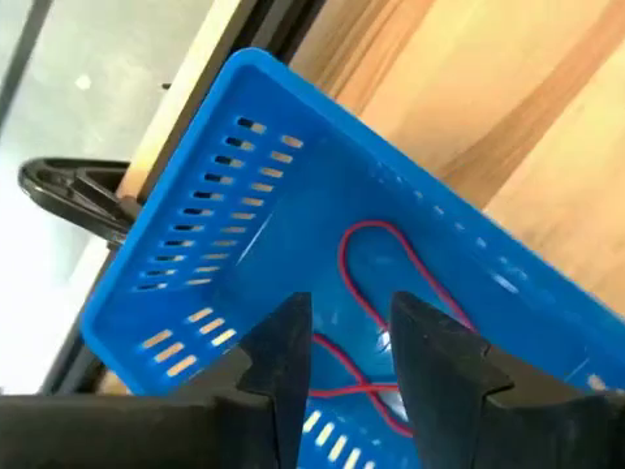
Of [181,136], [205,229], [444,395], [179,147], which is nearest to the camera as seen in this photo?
[444,395]

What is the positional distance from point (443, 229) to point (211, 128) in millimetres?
87

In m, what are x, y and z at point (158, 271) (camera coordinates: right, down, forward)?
(-0.056, 0.013, 0.152)

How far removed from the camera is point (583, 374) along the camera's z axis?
14.0 centimetres

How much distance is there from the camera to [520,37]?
140mm

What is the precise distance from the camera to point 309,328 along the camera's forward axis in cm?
9.0

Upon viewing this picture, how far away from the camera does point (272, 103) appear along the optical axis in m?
0.132

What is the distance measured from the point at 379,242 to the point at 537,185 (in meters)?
0.058

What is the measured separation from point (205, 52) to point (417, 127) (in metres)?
0.086

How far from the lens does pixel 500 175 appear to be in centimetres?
14.6

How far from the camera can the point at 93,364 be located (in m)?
0.206

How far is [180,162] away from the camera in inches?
4.87

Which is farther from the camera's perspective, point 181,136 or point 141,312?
point 181,136

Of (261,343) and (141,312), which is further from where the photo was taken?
(141,312)

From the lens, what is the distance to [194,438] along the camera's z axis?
3.5 centimetres

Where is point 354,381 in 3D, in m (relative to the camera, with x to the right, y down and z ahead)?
(0.017, 0.060, 0.171)

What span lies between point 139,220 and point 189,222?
0.018 meters

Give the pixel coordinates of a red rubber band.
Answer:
(418, 262)
